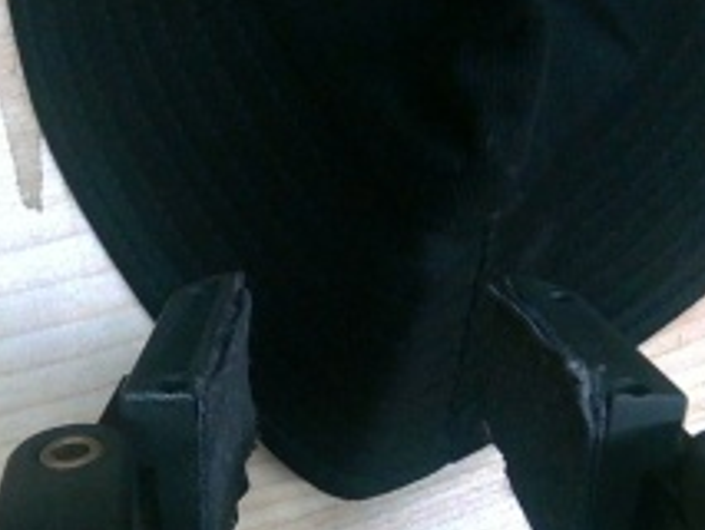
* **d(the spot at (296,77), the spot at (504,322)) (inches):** 3.4
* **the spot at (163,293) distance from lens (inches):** 6.8
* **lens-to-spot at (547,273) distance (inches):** 6.7
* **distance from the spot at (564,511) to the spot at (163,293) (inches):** 4.6
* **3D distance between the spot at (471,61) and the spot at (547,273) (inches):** 2.7
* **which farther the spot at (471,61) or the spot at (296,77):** spot at (296,77)
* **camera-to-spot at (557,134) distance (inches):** 6.2
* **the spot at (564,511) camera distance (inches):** 3.2
